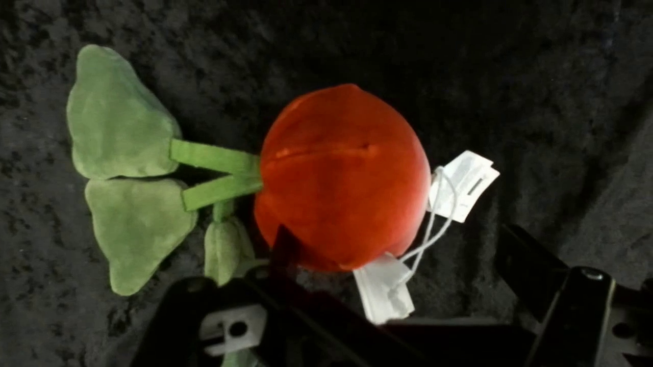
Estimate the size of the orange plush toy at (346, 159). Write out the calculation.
Physical size: about 7.5 cm
Edges: (333, 270), (355, 86)
Size in the image = sqrt((355 - 333)^2 + (270 - 86)^2) = 185 px
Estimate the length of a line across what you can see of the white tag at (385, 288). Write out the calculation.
Physical size: about 1.8 cm
Edges: (360, 295), (405, 283)
Size in the image = sqrt((405 - 360)^2 + (295 - 283)^2) = 47 px
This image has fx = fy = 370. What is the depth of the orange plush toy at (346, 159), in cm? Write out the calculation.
Distance from the camera = focal length * physical size / size in the image = 370 * 7.5 / 185 = 15.0 cm
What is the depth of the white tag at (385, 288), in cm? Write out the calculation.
Distance from the camera = focal length * physical size / size in the image = 370 * 1.8 / 47 = 14.2 cm
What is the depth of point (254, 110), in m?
0.198
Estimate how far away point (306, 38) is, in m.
0.188
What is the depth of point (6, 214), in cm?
21.9
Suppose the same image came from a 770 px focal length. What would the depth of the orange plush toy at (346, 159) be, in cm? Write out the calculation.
Distance from the camera = focal length * physical size / size in the image = 770 * 7.5 / 185 = 31.2 cm
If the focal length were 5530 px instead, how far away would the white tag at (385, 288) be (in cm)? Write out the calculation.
Distance from the camera = focal length * physical size / size in the image = 5530 * 1.8 / 47 = 211.8 cm
